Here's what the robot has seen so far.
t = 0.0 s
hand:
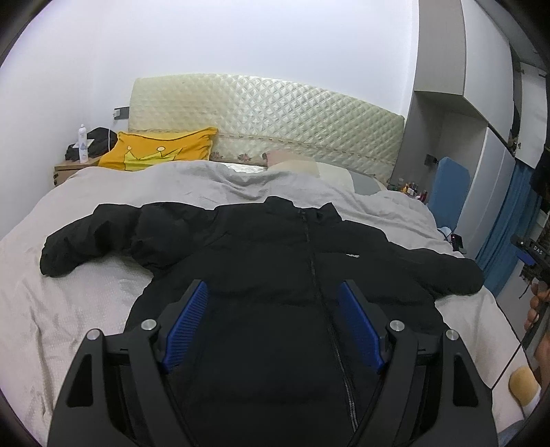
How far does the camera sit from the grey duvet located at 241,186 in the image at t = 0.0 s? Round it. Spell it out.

sixty-eight centimetres

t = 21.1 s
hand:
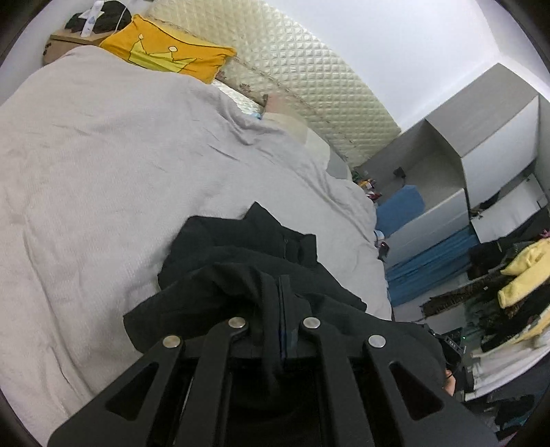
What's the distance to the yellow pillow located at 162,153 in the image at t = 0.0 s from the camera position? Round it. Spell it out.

eighty-six centimetres

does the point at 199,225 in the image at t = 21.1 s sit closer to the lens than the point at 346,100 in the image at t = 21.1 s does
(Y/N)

Y

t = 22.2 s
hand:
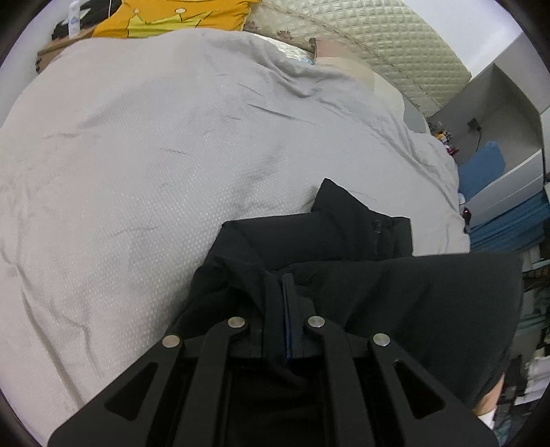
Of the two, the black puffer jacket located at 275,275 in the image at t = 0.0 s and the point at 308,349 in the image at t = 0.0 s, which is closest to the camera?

the point at 308,349 in the image at t = 0.0 s

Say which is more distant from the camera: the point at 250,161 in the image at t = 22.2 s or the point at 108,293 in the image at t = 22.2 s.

the point at 250,161 in the image at t = 22.2 s

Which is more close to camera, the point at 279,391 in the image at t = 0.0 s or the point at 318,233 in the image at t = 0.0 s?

the point at 279,391 in the image at t = 0.0 s

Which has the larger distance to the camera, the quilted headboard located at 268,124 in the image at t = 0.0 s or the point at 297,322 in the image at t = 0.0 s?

the quilted headboard located at 268,124 in the image at t = 0.0 s

